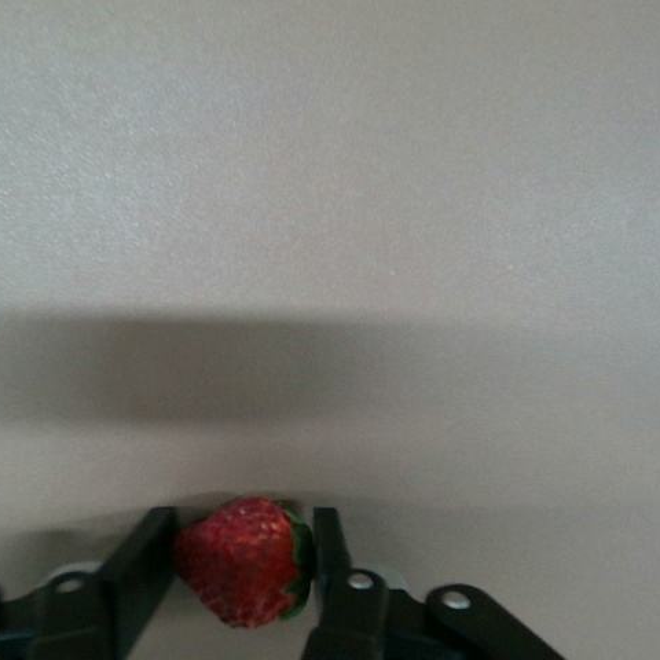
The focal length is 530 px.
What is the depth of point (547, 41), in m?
0.161
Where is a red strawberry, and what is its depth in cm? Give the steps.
Pixel: (245, 557)
Endpoints: (198, 595), (309, 531)
Apparent size = sqrt((309 - 198)**2 + (595 - 531)**2) = 128 px
True size ~ 3.4 cm
Depth = focal length * true size / apparent size = 530 * 3.4 / 128 = 14.1 cm
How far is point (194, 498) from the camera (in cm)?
15.4
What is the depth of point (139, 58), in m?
0.138
